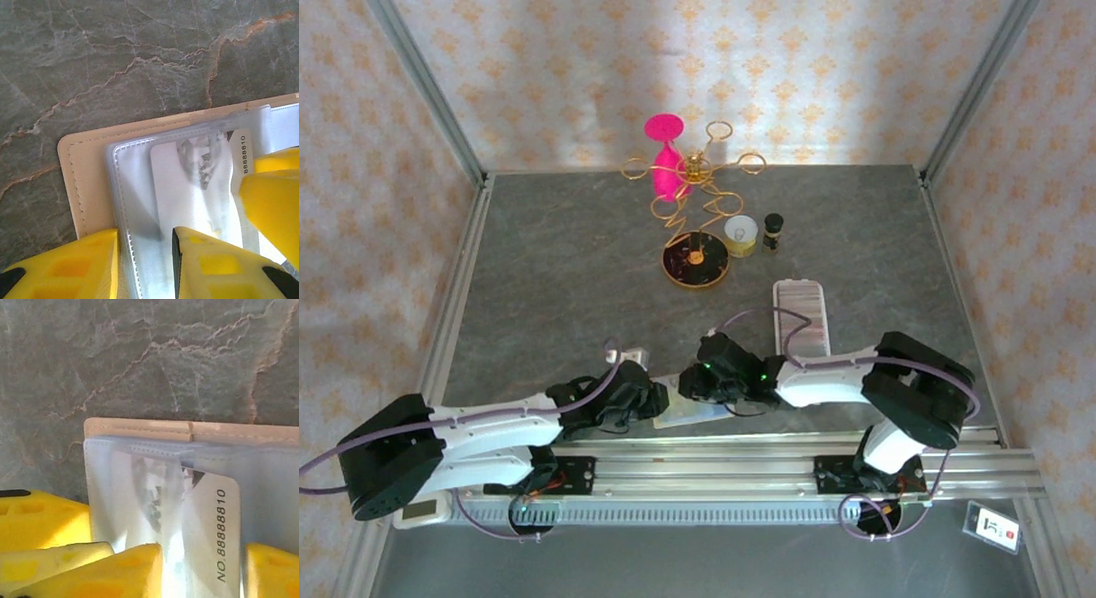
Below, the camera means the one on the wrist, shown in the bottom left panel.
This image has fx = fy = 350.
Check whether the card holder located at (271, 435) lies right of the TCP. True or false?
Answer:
true
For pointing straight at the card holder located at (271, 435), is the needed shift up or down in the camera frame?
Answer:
up
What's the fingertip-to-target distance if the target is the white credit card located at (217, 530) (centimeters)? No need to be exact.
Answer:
1 cm
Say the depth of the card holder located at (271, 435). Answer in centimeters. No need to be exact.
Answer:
9 cm
